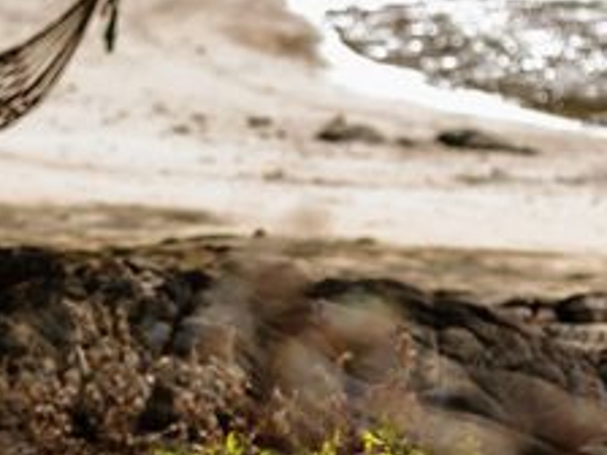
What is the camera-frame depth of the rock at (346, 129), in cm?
2755.5
